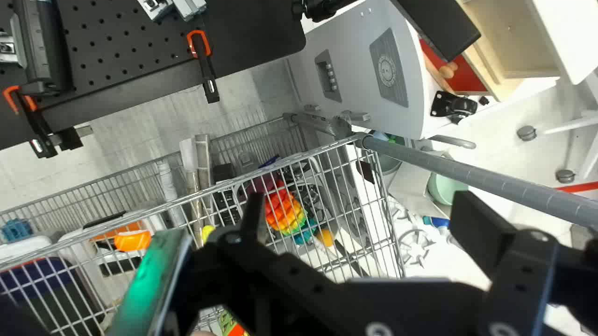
From this vantage point, how far off is the spot at pixel (354, 81)? Reply in plain English.

Somewhere near 76.2 cm.

What's the distance to the spot at pixel (19, 163) from the camera position? Reply in plain English.

I'd estimate 116.9 cm.

Let me know the depth of the spot at pixel (388, 163). Reply in plain English.

Estimated at 98.3 cm.

